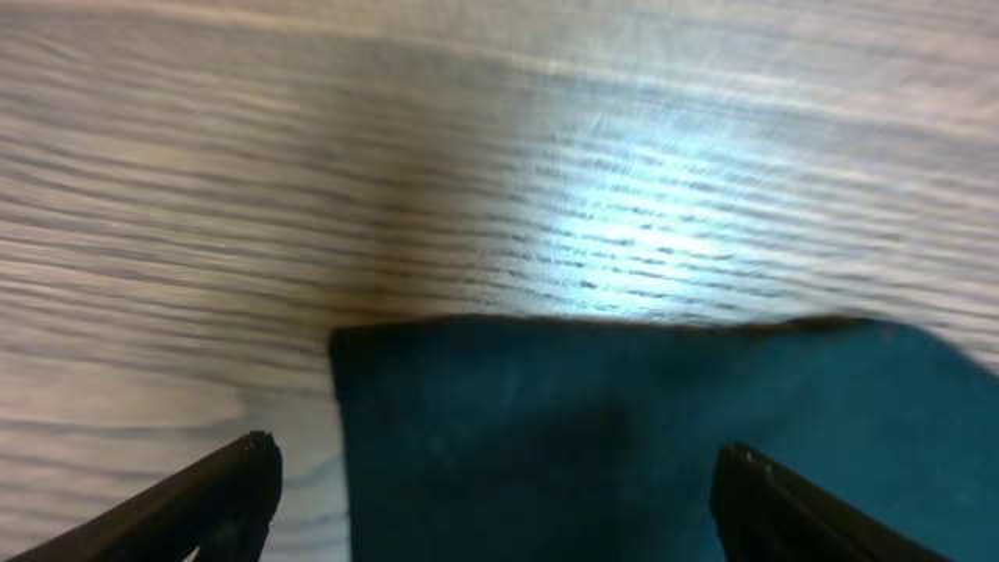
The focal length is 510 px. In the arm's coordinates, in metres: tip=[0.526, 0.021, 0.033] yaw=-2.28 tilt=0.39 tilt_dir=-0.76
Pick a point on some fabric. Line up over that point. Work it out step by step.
Fabric: at (536, 430)
Going straight down, the gripper lands at: (494, 406)
Offset right in the image ≈ 0.011 m
Offset up in the image ≈ -0.007 m
Image right, in the arm's axes = (cos(yaw), sin(yaw)) = (cos(-2.28), sin(-2.28)) = (-0.651, -0.759)
Image up, in the arm's axes = (-sin(yaw), cos(yaw)) = (0.759, -0.651)
Move = offset right × image right + offset up × image up = 0.011 × (-0.651, -0.759) + (-0.007) × (0.759, -0.651) = (-0.012, -0.004) m
New position = tip + move = (0.526, 0.021) + (-0.012, -0.004) = (0.514, 0.017) m
Length of the move = √((-0.012)² + (-0.004)²) = 0.013 m
Lined up to begin with (within 0.02 m)? 0.013 < 0.02, so yes
